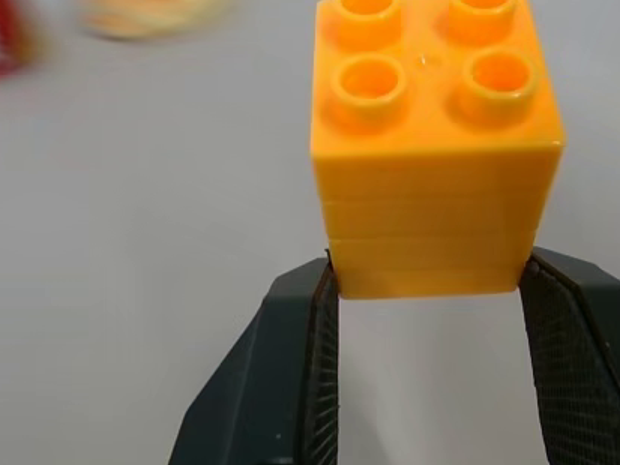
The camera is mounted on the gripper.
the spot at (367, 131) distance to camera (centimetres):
7.9
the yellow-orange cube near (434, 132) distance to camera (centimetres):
7.8
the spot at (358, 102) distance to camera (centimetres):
7.7
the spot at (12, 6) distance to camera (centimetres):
37.4
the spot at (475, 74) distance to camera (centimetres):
7.9
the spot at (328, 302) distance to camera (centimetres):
8.9
